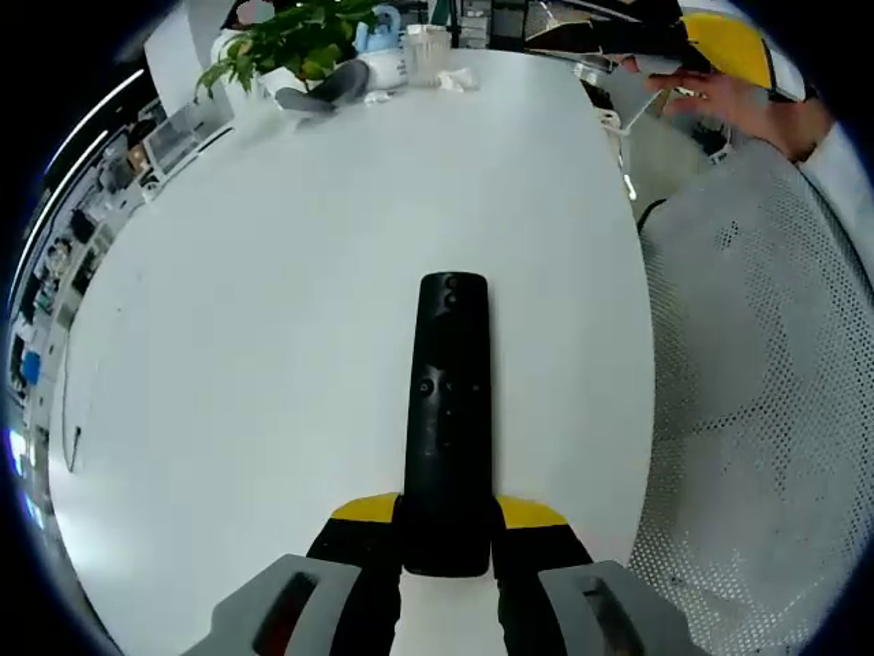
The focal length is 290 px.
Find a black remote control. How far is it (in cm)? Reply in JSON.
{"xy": [447, 502], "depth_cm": 10.0}
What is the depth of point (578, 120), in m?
0.294
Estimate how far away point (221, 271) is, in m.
0.188
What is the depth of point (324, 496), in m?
0.123
